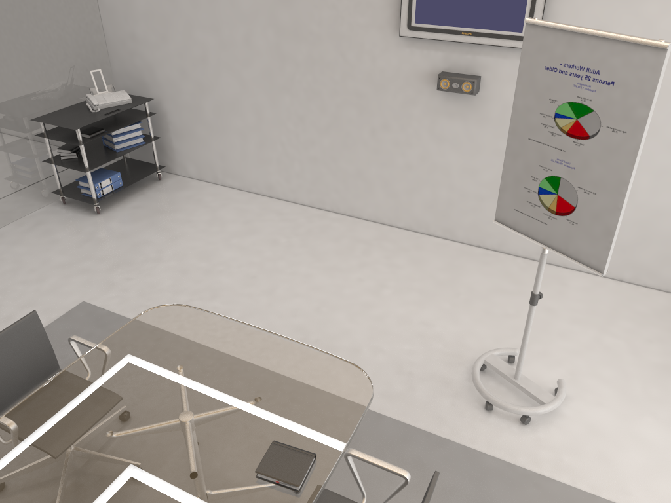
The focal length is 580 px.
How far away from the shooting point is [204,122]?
5.74 meters

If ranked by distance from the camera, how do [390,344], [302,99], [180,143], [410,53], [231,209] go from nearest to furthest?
1. [390,344]
2. [410,53]
3. [302,99]
4. [231,209]
5. [180,143]

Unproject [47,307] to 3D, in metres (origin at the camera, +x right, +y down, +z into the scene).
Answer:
(-2.11, 0.41, 4.26)

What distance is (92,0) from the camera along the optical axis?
556 cm

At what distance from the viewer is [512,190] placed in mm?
3035

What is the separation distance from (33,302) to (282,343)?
250 centimetres

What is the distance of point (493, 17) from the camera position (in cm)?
400

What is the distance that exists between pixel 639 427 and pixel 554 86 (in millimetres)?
1995

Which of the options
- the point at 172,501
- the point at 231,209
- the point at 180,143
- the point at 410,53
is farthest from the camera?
the point at 180,143

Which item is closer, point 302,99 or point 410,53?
point 410,53

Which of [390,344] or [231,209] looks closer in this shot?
[390,344]

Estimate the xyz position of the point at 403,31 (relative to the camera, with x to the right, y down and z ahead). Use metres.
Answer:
(0.51, -1.64, 4.33)

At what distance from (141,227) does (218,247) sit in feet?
2.73

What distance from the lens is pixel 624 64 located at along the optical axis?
2.36m

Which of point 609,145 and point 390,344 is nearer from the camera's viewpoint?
point 609,145

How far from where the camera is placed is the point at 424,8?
418cm

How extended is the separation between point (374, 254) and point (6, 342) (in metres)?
2.85

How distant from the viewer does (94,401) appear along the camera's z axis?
2497mm

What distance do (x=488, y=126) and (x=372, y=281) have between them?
1482mm

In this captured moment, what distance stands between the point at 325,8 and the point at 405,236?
6.53ft

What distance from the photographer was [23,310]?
13.9ft

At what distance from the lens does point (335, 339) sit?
394 centimetres

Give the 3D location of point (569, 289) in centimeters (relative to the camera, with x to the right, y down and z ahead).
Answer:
(178, 29, 442)
